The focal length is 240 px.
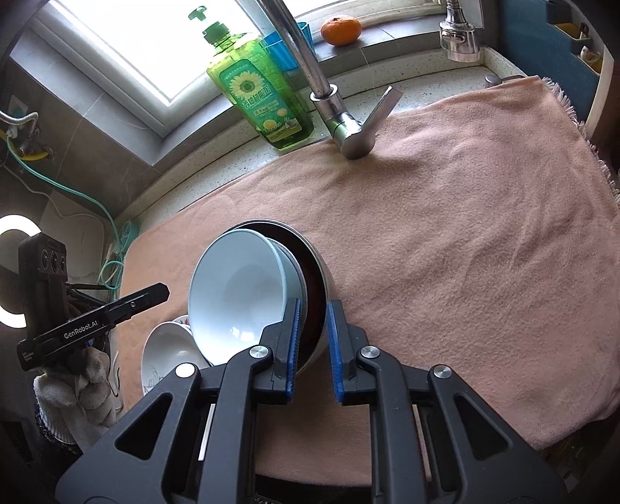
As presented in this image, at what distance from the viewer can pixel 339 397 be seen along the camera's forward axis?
66mm

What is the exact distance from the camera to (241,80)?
0.259 meters

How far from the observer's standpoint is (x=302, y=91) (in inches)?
14.31

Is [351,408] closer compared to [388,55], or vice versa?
[351,408]

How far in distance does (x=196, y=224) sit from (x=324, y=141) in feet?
0.809

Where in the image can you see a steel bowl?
(324, 287)

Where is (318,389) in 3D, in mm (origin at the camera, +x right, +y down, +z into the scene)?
(7, 140, 202)

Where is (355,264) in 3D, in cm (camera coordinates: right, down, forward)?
(4.4, 1.9, 23.1)

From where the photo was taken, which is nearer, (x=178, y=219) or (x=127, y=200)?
(x=178, y=219)

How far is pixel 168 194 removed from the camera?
0.537m

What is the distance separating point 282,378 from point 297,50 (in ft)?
0.896

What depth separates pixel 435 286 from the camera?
7.62 inches

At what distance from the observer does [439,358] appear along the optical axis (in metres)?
0.170

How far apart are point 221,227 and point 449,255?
11.66 inches

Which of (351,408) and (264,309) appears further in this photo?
(351,408)

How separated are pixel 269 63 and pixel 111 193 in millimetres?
593

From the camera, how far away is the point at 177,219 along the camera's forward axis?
0.410 metres

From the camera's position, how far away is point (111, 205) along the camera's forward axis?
1.802 feet
